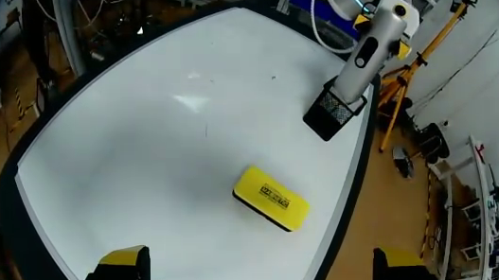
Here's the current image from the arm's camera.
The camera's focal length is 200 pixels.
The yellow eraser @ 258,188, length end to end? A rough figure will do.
Around 0.11 metres, longest side.

